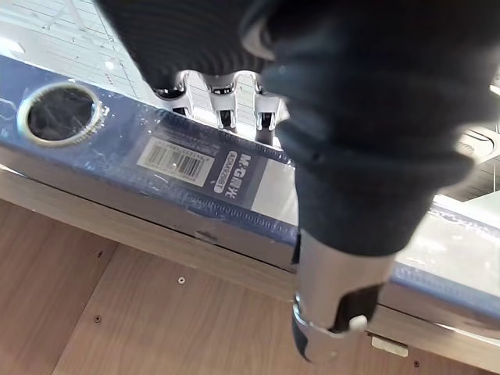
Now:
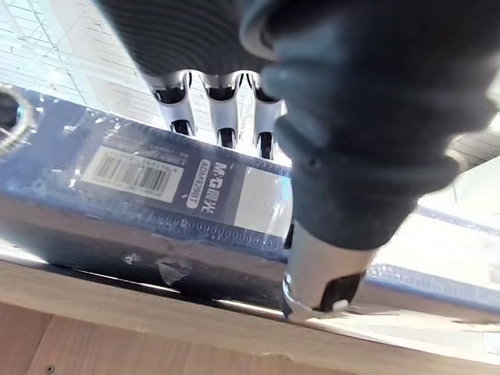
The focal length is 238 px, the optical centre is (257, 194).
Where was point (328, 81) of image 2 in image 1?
on the gripper
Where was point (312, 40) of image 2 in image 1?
on the gripper
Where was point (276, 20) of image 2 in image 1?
on the gripper
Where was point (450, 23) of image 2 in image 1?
on the gripper
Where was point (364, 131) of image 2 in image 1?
on the gripper
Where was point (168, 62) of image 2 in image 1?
on the gripper
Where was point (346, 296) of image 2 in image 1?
on the gripper
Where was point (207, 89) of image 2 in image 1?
on the gripper
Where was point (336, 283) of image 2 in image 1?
on the gripper
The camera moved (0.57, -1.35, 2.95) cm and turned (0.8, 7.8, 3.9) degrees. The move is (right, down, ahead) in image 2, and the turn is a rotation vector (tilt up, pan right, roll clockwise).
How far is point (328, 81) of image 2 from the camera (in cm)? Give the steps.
Match in image 1: it moves with the camera, so can't triangulate
Estimated depth ≈ 4.4 cm
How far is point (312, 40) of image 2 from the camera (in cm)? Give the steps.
Match in image 1: it moves with the camera, so can't triangulate
Estimated depth ≈ 4.3 cm
